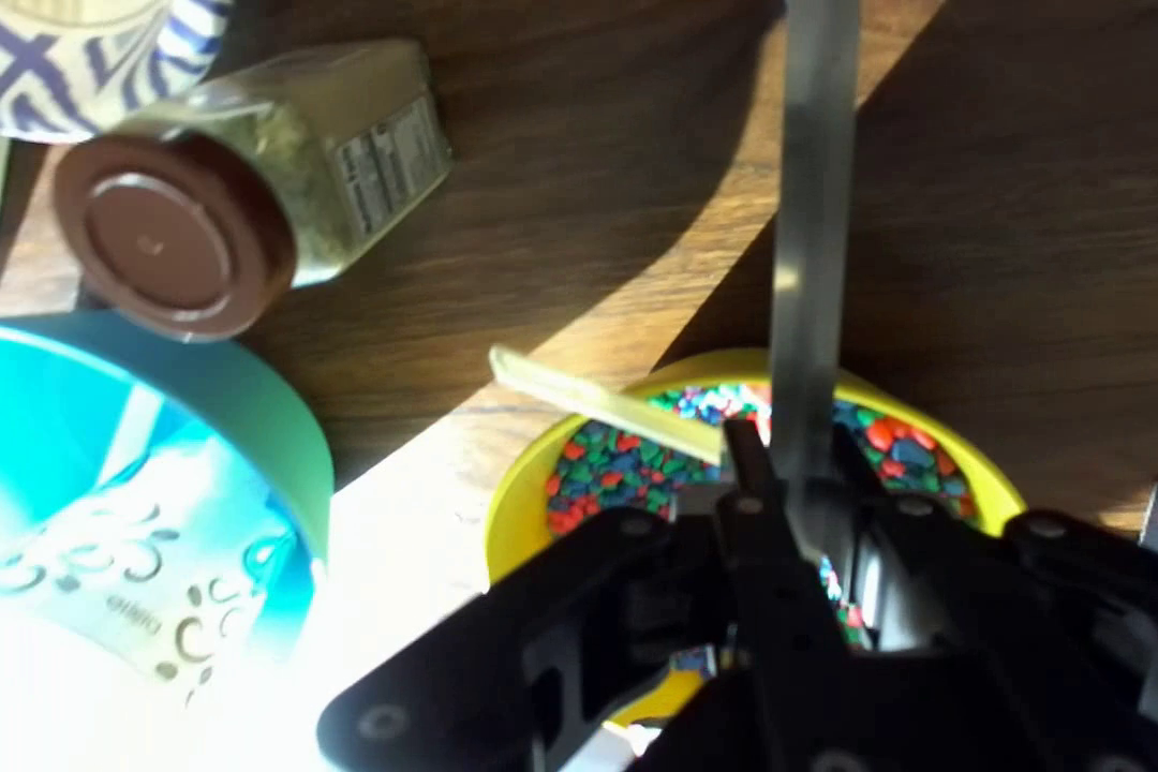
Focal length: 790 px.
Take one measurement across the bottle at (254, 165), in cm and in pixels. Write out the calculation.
Actual size ≈ 5.0 cm
Edges: (212, 81), (313, 283)
Size in the image = √((313 − 212)² + (283 − 81)²) = 226 px
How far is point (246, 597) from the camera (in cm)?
27.0
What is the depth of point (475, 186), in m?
0.253
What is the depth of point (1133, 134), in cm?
21.6
